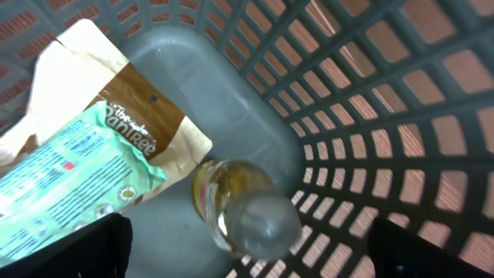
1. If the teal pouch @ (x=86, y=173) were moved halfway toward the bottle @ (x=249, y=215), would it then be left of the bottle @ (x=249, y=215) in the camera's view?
yes
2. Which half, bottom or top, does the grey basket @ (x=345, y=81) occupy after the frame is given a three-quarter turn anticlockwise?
bottom
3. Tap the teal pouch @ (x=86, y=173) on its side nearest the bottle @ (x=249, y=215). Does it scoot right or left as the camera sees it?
left
